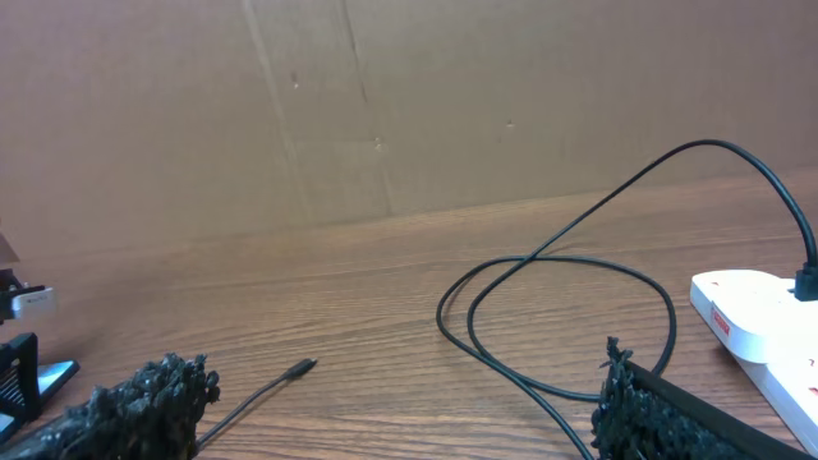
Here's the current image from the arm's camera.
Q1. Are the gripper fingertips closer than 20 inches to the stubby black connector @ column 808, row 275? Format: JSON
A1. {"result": true}

